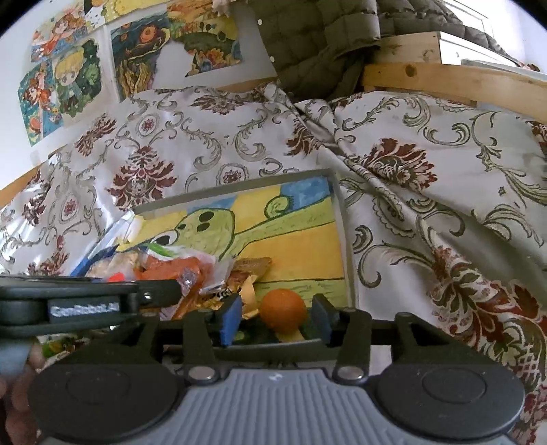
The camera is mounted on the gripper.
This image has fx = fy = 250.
### Tell me the distance between the point at x=303, y=131 and the point at x=284, y=165. Give it in meters. Digits only.
0.08

### How far does the point at x=407, y=303 lie from the point of view of this shot? Give it in meters. Digits only.
0.18

### When you look at this picture and think about how far things are from the camera, which would you say is nearer, the point at x=231, y=369 or the point at x=284, y=165?
point at x=231, y=369

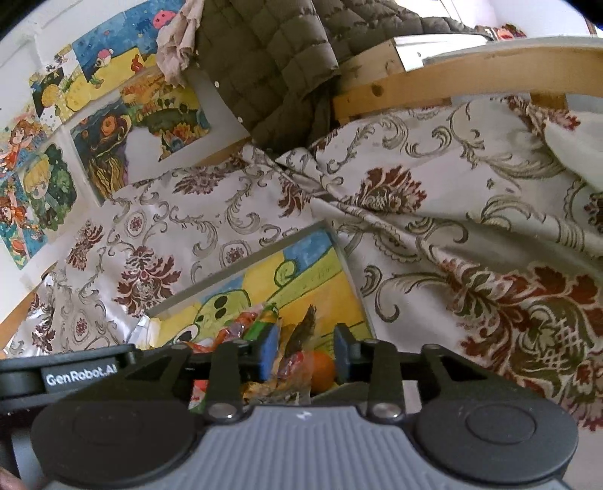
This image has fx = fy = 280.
### Tell me the distance between the point at x=95, y=328 and the point at x=294, y=451. Give it in meters. Digits only.
0.58

### How far does the point at x=449, y=302 lie from the point of view of this shot? Give it in meters. Digits only.
0.21

### When you look at this picture and think about how far things are from the camera, which would you say is nearer, the point at x=164, y=337 or the point at x=294, y=451?
point at x=294, y=451

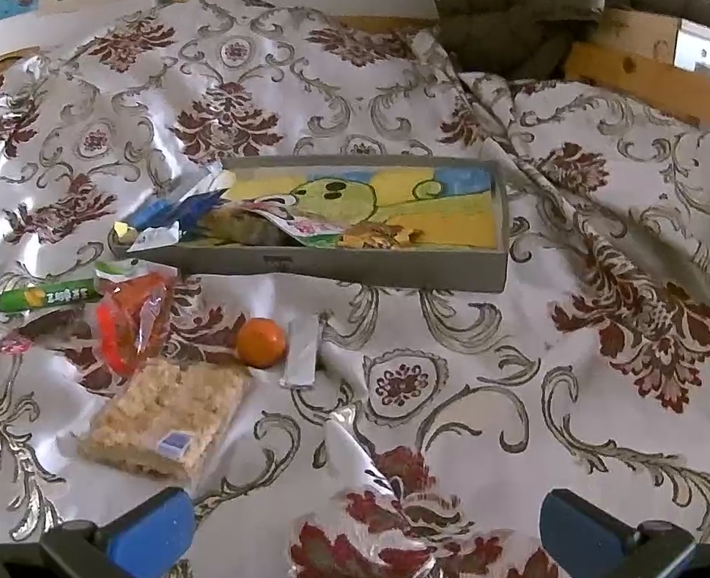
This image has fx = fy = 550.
### Tell me the distance between the point at x=505, y=4 and the point at x=514, y=463. Give it in meters. Digits only.
0.87

### How far does the point at x=695, y=158 lie from the point of view of this shot? Give it in meters. Digits only.
0.50

### When you look at this picture and think about how far things are from the camera, which would you say is nearer, the point at x=505, y=4 or the point at x=390, y=567?
point at x=390, y=567

